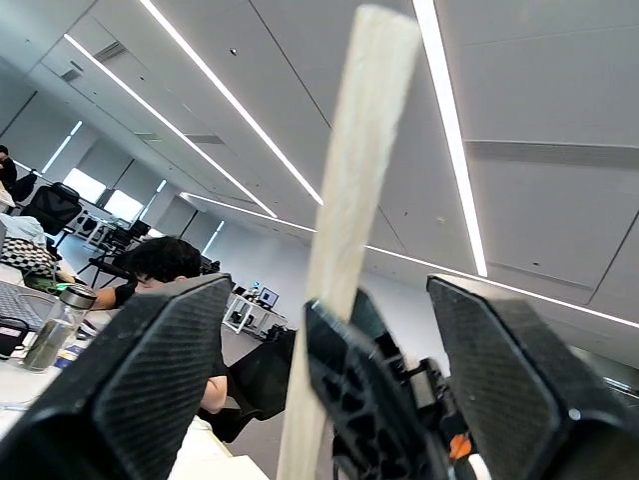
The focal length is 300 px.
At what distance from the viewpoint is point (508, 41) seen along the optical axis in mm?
1491

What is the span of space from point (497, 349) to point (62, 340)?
0.865 meters

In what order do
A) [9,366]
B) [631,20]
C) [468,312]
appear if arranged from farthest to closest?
[631,20] → [9,366] → [468,312]

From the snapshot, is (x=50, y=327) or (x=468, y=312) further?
(x=50, y=327)

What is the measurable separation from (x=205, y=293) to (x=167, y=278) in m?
1.051

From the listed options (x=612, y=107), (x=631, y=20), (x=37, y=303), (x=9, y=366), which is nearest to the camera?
(x=9, y=366)

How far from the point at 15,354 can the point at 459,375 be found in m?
0.904

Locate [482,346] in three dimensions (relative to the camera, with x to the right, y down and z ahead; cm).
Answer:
(3.5, 1.9, 6.8)

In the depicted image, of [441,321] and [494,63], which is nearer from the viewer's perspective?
[441,321]

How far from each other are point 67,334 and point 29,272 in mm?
723

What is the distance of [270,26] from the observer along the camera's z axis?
2.047 metres

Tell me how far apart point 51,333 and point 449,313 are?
33.11 inches

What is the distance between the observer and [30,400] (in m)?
0.536

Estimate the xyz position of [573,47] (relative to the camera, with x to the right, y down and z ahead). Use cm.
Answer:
(115.5, -100.0, 138.9)

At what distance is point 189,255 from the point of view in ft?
3.486

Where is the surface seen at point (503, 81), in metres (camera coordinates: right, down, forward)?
(0.982, -0.997, 1.672)

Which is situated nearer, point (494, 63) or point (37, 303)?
point (37, 303)

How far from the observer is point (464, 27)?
1522mm

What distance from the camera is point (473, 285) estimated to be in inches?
3.20

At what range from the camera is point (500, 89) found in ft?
5.643

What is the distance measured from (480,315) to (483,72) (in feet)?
6.901

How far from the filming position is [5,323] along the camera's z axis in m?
0.601

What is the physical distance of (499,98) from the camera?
1.771 m
